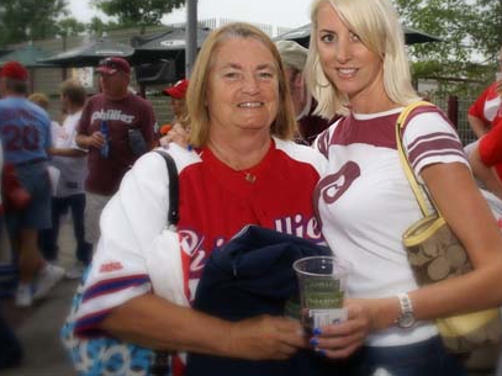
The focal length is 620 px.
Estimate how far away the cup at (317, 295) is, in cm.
99.8
